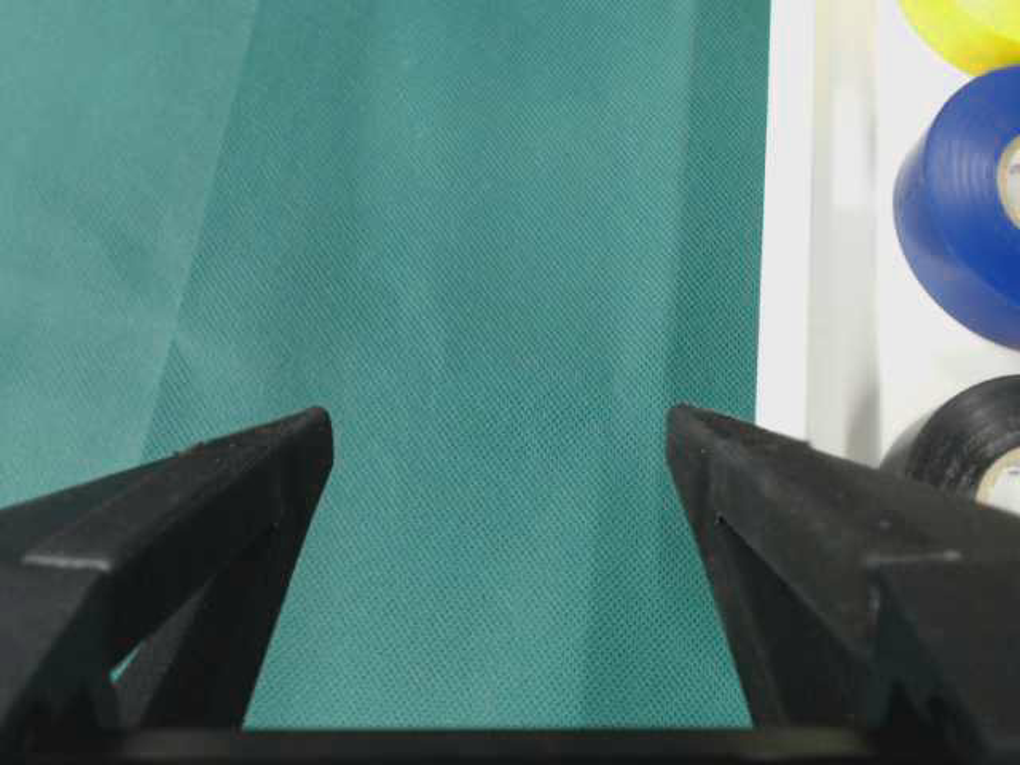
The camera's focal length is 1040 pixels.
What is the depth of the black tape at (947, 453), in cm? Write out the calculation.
True size ≈ 1.6 cm
Edges: (938, 410), (994, 461)
Size in the image = √((994 - 938)² + (461 - 410)²) = 76 px
Distance from the camera = focal length · true size / size in the image = 1040 · 1.6 / 76 = 21.9 cm
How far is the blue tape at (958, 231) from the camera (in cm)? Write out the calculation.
True size ≈ 5.7 cm
Edges: (957, 93), (957, 319)
Size in the image = 319 - 93 = 226 px
Distance from the camera = focal length · true size / size in the image = 1040 · 5.7 / 226 = 26.2 cm
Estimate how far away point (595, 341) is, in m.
0.26
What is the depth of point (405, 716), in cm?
22.9
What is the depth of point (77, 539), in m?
0.10
